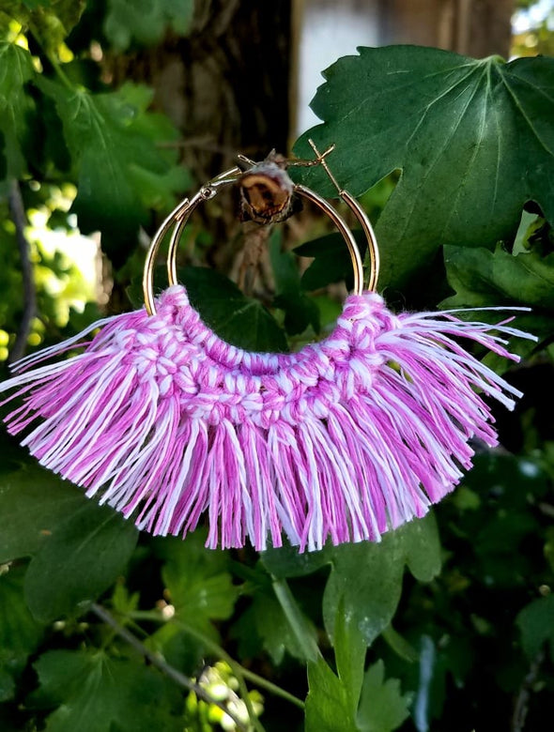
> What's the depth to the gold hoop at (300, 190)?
0.186 m
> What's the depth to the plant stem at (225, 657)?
0.230 m
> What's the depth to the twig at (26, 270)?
0.265 m
